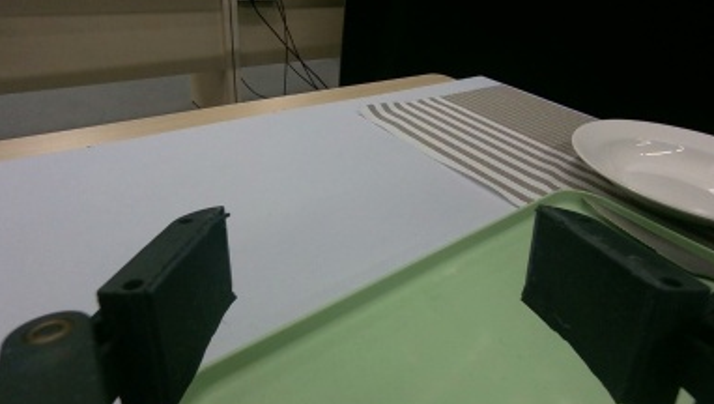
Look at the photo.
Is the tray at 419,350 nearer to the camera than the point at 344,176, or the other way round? the tray at 419,350
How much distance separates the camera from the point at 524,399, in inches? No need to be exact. 8 inches
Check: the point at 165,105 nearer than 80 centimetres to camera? no
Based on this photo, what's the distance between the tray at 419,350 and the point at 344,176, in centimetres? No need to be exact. 20 centimetres
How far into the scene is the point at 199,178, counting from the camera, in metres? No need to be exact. 0.36 metres
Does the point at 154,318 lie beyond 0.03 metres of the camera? yes
